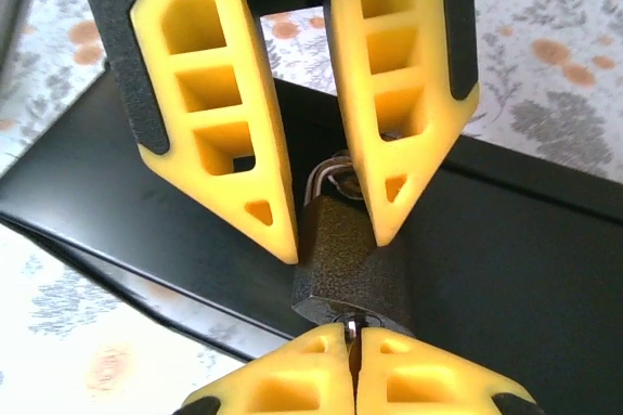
<question>Are you pointing at the padlock closely enough that the miss is under 1.1 inches? Yes or no?</question>
<answer>Yes.</answer>
